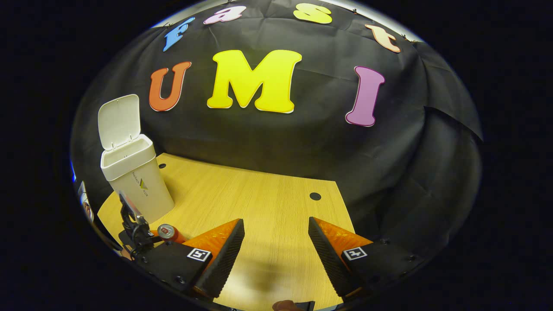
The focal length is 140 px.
Between the spot at pixel [337, 255] and the wooden table near [259, 203], the object deeper in the scene is the wooden table near [259, 203].
Measured from the camera, the spot at pixel [306, 101] is 45.9 cm away.
Measured from the camera, the spot at pixel [160, 149] is 66.4 cm away.
The distance of the spot at pixel [337, 255] from the wooden table near [259, 203] is about 46.2 cm.
The depth at the spot at pixel [200, 253] is 6.3 cm.
